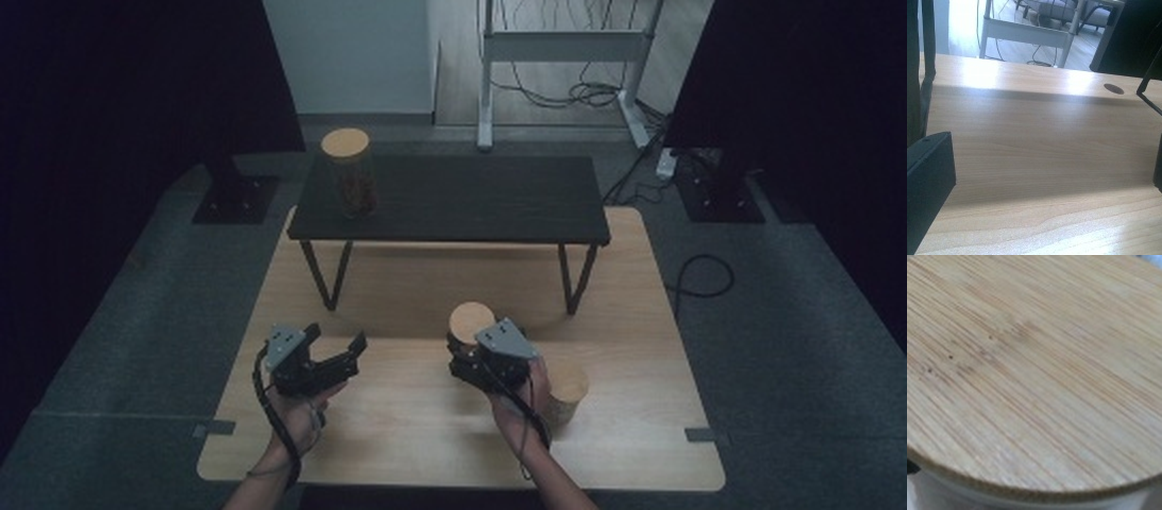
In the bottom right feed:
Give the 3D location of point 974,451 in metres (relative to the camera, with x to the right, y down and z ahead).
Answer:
(-0.008, 0.009, 0.050)

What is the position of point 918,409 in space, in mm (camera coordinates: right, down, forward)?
(-17, 4, 53)

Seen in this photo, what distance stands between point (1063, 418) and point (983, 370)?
0.01 m

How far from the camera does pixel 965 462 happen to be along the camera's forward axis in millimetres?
49

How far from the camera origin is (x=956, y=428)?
5.2 cm

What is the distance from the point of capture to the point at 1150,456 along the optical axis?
0.05 meters

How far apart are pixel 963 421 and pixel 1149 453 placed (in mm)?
26

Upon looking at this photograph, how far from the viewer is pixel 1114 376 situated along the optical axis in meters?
0.06

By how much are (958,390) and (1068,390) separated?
1.7cm

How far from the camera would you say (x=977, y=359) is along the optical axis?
61 millimetres

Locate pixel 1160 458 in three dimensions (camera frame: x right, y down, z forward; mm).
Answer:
(17, 10, 54)

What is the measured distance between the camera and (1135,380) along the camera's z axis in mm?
63

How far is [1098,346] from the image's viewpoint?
6.7 cm

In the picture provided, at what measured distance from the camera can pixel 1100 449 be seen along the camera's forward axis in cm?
5.3

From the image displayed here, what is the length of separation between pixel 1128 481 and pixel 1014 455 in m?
0.01

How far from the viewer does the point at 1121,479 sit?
0.05 metres
